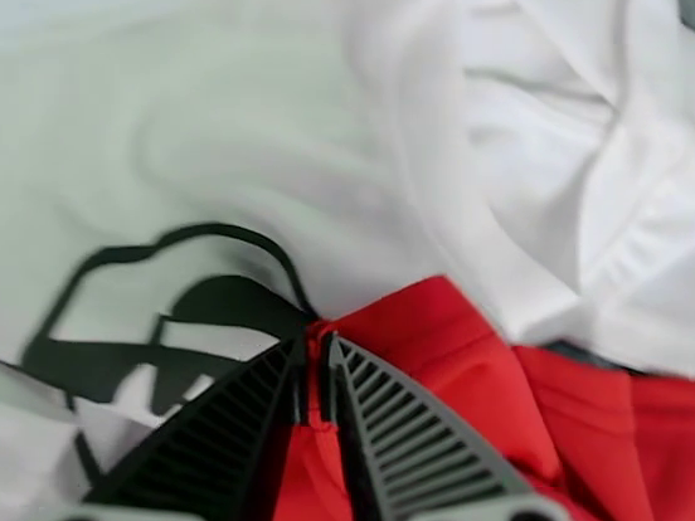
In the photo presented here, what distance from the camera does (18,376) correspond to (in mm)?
128

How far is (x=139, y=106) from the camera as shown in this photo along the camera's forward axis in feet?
0.420

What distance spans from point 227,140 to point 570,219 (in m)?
0.091

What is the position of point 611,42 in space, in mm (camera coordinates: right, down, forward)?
(68, -57, 151)

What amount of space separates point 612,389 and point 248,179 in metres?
0.114

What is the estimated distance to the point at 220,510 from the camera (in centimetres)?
8.0

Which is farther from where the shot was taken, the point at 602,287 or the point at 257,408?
the point at 602,287

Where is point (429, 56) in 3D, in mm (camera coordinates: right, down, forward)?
(19, -48, 136)

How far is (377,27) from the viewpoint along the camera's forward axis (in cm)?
13.3

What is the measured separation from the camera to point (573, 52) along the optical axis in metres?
0.150

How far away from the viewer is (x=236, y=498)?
82 millimetres

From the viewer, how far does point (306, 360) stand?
0.418ft

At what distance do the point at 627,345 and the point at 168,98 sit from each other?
0.141 m

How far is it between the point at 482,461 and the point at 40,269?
0.335 ft

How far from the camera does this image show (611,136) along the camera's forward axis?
15.5 centimetres

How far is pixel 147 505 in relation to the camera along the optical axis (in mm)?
79

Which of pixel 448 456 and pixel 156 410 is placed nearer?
pixel 448 456

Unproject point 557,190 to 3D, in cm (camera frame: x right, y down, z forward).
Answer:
(5.6, -1.9, 15.6)

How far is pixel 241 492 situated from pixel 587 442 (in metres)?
0.113

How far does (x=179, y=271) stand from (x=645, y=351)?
0.132 m
